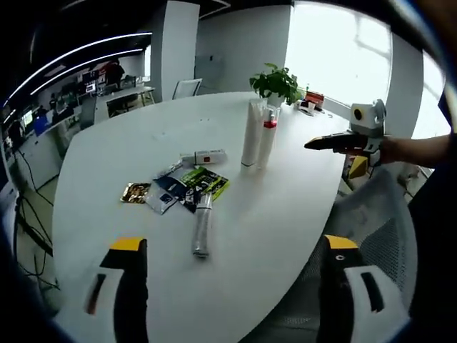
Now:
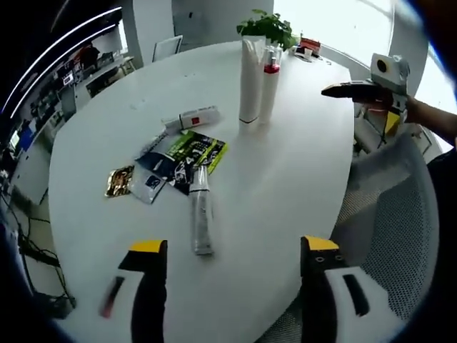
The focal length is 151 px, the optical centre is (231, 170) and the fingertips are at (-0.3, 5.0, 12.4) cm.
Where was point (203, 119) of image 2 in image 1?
[213, 159]
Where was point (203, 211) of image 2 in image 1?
[205, 223]
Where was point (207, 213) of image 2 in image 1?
[208, 225]
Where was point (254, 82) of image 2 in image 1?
[255, 134]
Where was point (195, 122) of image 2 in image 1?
[206, 160]
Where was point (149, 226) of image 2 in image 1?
[157, 230]
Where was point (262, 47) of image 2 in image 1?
[264, 106]
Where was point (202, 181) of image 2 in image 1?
[207, 202]
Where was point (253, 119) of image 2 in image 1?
[252, 164]
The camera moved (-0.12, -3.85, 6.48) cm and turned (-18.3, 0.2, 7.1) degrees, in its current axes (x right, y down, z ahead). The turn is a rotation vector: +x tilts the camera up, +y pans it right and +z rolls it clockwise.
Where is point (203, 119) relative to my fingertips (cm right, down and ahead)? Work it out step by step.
Same point in image 1: (213, 159)
Lens distortion: small
Without the rotation = (213, 159) rotated by (18.3, -0.2, -7.1) degrees = (207, 110)
Shift in y = 110 − 119 = -9 px, too small to triangulate
Depth by eye ≈ 30.3 cm
Right of the camera ≈ -5.8 cm
Down from the camera ≈ -10.8 cm
Offset = (right, down, depth) − fingertips = (-5.8, -10.8, 30.3) − (-0.3, 5.0, 12.4) = (-5.5, -15.8, 17.9) cm
Is that point where the fingertips would close? no
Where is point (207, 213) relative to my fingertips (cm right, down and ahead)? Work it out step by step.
Same point in image 1: (208, 225)
Lens distortion: small
Without the rotation = (208, 225) rotated by (18.3, -0.2, -7.1) degrees = (213, 177)
Shift in y = 177 − 213 = -36 px
Pixels from centre = 177 − 170 = 7 px
Depth = (focal length × move down − pixels from centre × move ahead) / shift = (151 × (-3.85) − 7 × 6.48) / (-36) = (-581.35 − 45.36) / (-36) = -626.71 / (-36) = 17.4 cm
Right of the camera ≈ -2.9 cm
Down from the camera ≈ 5.1 cm
Offset = (right, down, depth) − fingertips = (-2.9, 5.1, 17.4) − (-0.3, 5.0, 12.4) = (-2.6, 0.1, 5.0) cm
Is that point where the fingertips would close? no
